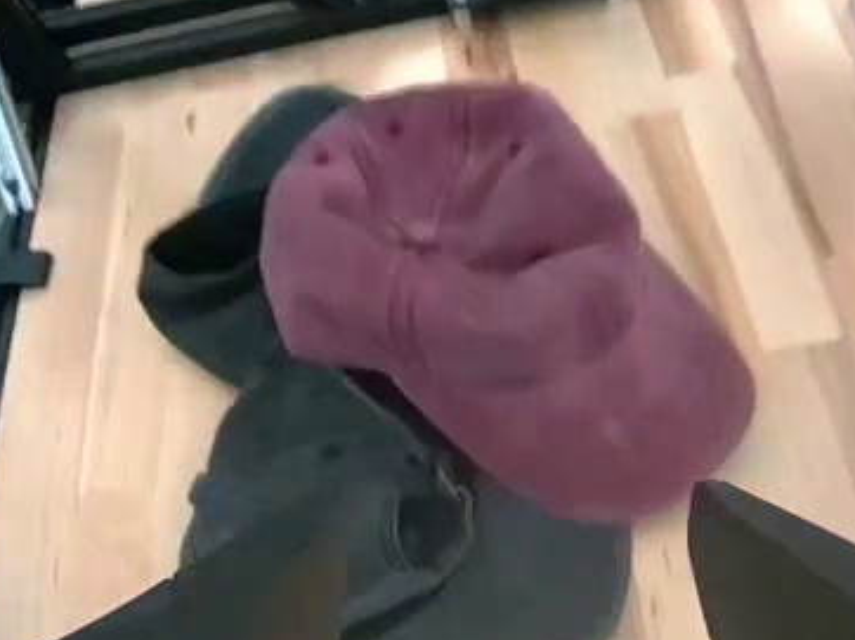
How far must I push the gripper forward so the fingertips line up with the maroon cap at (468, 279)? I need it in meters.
0.243 meters
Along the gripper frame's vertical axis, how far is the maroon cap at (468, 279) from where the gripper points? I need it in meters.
down: 0.022 meters
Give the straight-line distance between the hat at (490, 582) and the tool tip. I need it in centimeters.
24.3 centimeters
